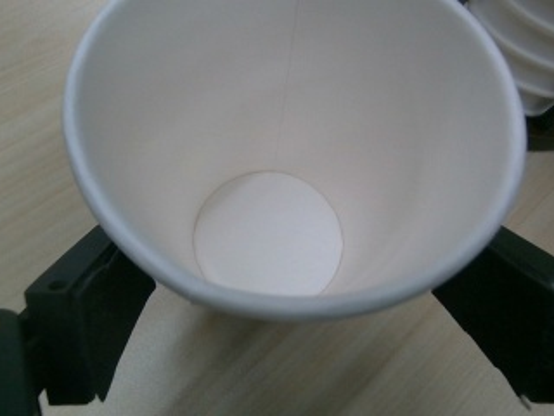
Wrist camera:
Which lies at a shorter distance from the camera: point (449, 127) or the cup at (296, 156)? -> Point (449, 127) is closer.
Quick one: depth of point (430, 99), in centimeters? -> 9.0 cm.
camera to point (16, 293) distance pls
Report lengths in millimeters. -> Approximately 136 mm.
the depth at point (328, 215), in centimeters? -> Roughly 16.0 cm.
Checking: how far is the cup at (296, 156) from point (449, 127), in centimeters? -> Best guess: 7.3 cm.
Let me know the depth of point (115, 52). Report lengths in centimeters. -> Estimated at 7.7 cm.
